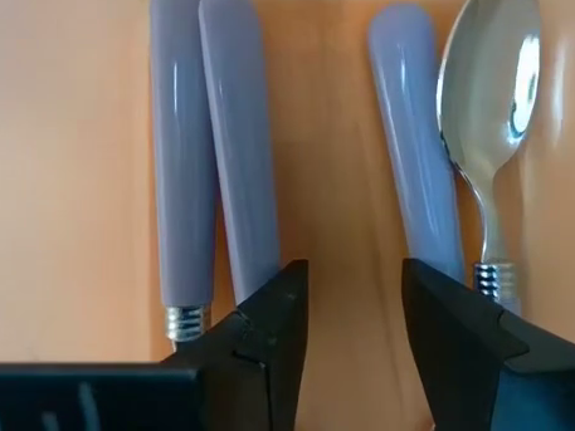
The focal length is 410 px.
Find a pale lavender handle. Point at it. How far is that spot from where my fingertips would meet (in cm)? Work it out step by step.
Where the fingertips would meet: at (358, 279), depth ≈ 11.0 cm
Pale lavender handle: at (400, 30), depth ≈ 9.9 cm
Forward = object depth - fingertip depth = 9.9 - 11.0 = -1.1 cm
Right of the fingertips ≈ 0.9 cm
Down from the fingertips ≈ -6.3 cm
Total distance = √(forward² + right² + down²) = √((-1.1)² + 0.9² + (-6.3)²) = 6.5 cm
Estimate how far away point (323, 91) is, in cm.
11.3
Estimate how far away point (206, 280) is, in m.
0.104
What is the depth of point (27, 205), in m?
0.112
